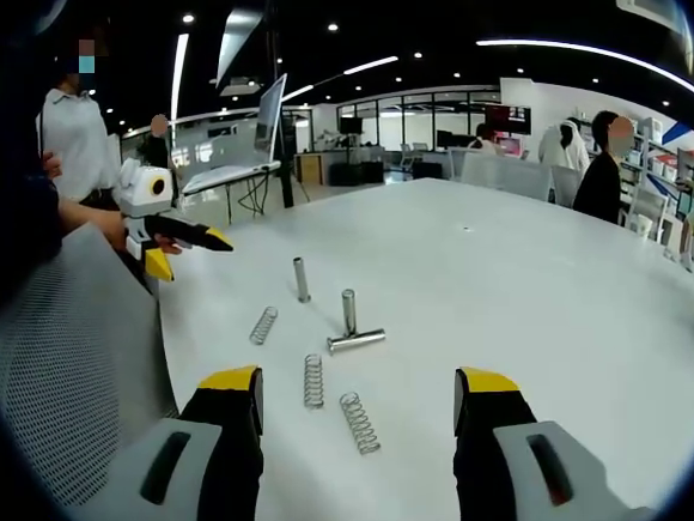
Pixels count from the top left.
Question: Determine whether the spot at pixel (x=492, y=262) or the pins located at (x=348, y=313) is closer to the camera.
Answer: the pins located at (x=348, y=313)

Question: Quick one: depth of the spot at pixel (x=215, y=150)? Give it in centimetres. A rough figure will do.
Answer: 435 cm

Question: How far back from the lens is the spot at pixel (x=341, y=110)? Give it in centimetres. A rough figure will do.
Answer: 526 cm

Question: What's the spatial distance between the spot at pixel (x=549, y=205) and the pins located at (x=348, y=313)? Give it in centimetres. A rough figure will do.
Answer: 104 cm

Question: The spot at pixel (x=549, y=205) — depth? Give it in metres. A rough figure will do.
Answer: 0.78 m

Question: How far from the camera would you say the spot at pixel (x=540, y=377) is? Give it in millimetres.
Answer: 170 mm

